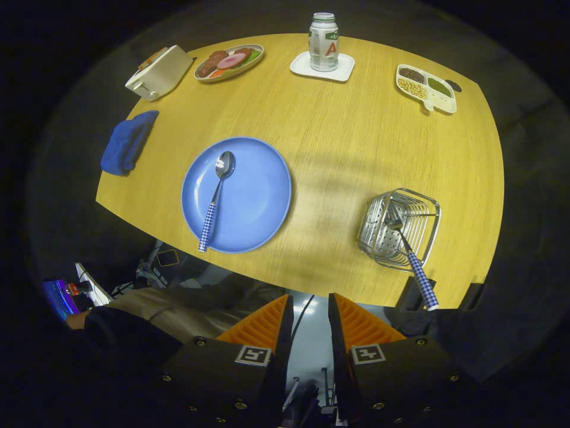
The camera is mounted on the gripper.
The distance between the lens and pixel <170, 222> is 364 millimetres.
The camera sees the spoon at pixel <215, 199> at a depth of 321 millimetres.
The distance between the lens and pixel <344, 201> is 303 millimetres.
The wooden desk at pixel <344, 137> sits 312 millimetres from the camera.
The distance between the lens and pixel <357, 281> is 288 millimetres.
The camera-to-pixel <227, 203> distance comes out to 331 millimetres.
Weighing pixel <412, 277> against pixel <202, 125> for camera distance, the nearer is pixel <412, 277>.
